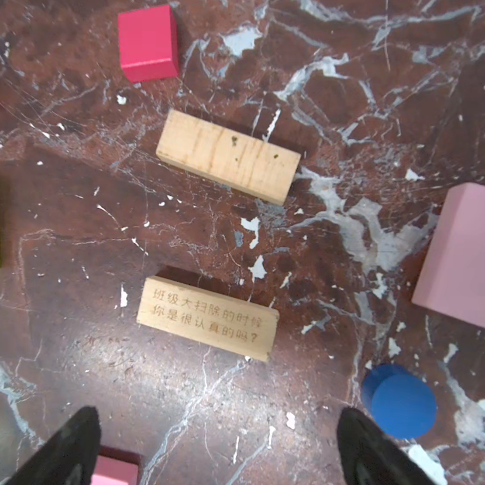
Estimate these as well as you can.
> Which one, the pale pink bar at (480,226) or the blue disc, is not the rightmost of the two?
the blue disc
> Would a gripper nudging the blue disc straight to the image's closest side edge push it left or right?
right
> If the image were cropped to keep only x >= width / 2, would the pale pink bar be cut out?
no
